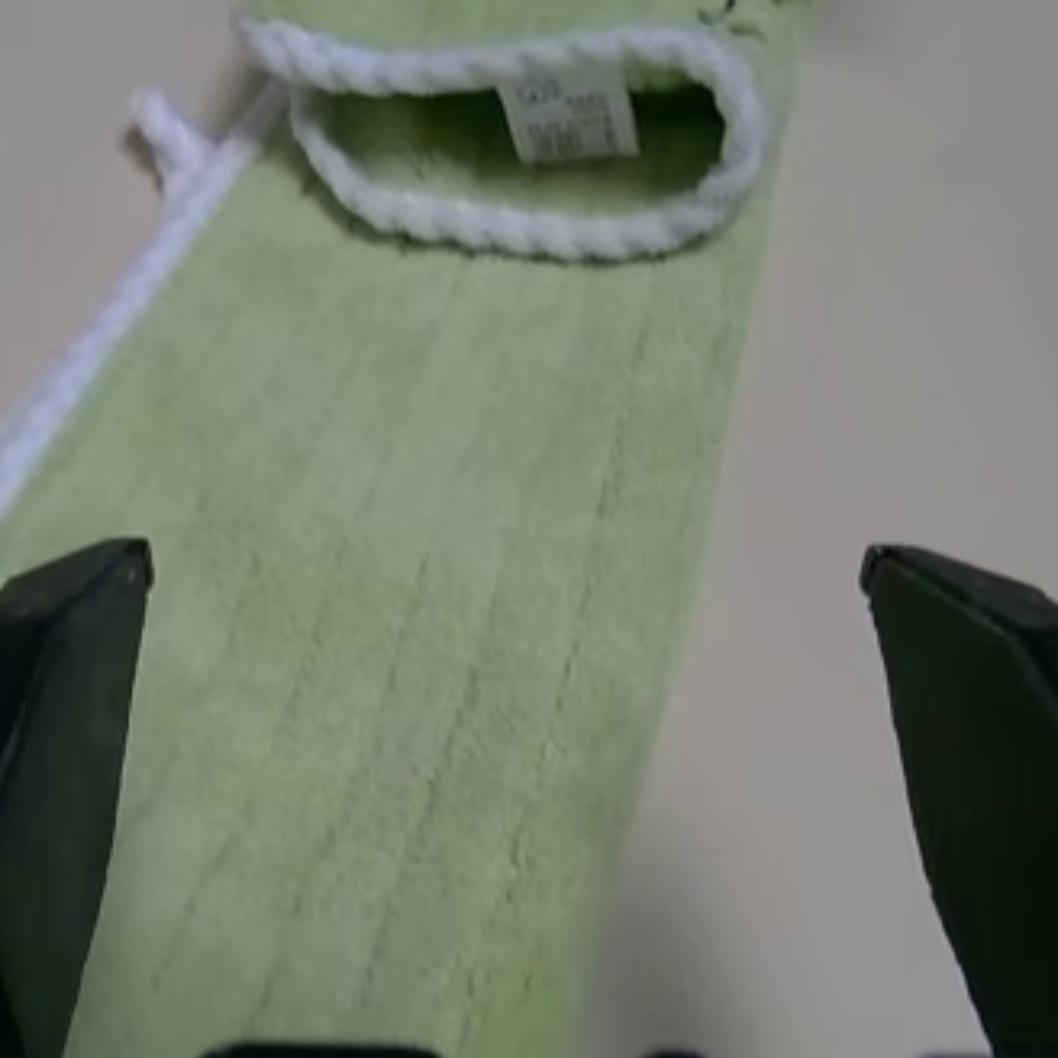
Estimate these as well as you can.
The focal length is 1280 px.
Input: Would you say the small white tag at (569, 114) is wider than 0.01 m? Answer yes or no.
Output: yes
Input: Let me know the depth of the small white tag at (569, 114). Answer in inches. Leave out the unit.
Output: 10.8
